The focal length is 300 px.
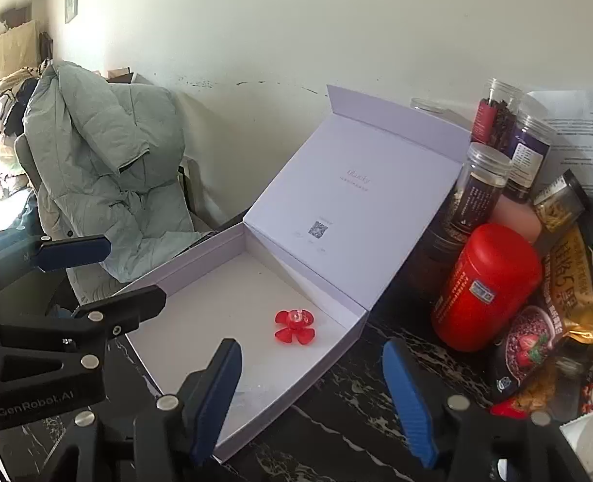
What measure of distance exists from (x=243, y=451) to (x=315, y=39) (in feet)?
2.162

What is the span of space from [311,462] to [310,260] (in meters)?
0.235

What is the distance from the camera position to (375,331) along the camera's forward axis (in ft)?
1.208

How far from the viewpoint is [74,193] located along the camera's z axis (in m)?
0.599

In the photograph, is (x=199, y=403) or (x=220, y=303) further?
(x=220, y=303)

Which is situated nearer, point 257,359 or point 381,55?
point 257,359

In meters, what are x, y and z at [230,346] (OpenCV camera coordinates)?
(-0.025, 0.039, 0.106)

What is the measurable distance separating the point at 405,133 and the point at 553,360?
378 millimetres

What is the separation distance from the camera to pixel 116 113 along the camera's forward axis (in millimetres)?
665

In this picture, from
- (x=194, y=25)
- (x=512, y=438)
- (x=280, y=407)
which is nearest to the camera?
(x=512, y=438)

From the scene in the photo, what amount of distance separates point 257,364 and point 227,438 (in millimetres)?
117

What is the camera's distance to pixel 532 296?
0.924ft

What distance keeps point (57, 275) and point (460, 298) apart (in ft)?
4.159

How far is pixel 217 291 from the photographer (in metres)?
0.401

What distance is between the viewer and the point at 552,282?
10.06 inches

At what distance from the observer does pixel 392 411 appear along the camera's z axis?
282 mm

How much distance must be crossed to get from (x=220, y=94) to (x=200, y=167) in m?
0.285

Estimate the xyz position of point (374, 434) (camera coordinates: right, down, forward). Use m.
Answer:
(0.082, 0.206, 0.262)

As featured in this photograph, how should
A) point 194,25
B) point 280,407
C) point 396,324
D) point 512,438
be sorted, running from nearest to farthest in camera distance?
point 512,438
point 280,407
point 396,324
point 194,25

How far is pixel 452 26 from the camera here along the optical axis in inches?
12.93

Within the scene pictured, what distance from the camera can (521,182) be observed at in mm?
307

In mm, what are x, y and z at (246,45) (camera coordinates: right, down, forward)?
(-120, -458, 583)

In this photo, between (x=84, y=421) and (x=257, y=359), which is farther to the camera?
(x=257, y=359)
